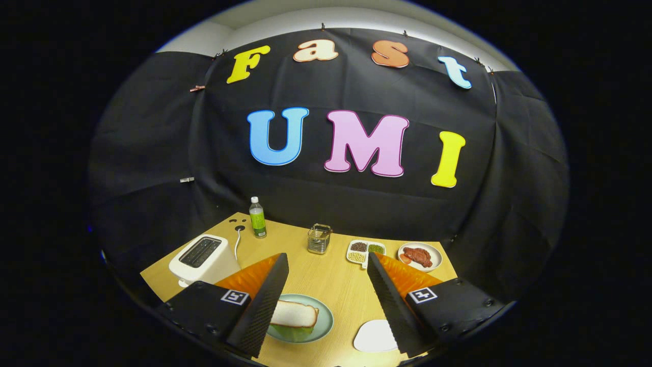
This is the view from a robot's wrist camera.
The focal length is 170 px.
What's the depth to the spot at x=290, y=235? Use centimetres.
73.0
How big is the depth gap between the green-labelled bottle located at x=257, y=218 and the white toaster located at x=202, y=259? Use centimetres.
34.8
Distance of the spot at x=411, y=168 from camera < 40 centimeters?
no
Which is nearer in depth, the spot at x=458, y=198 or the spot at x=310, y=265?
spot at x=310, y=265
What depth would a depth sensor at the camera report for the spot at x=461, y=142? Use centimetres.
58.5
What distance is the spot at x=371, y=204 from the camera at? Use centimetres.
74.6
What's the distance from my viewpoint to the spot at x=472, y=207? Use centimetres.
66.5
